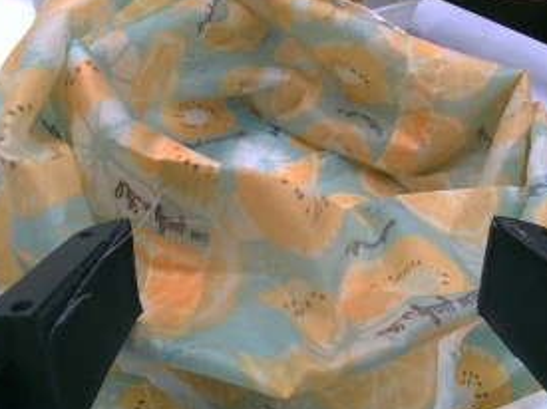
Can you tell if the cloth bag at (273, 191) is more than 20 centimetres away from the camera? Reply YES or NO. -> NO
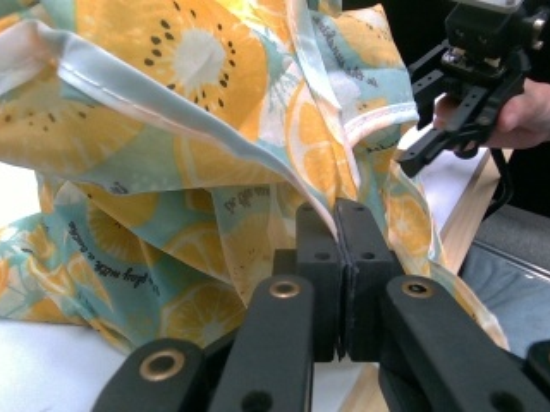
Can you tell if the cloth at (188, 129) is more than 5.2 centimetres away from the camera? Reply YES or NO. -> YES
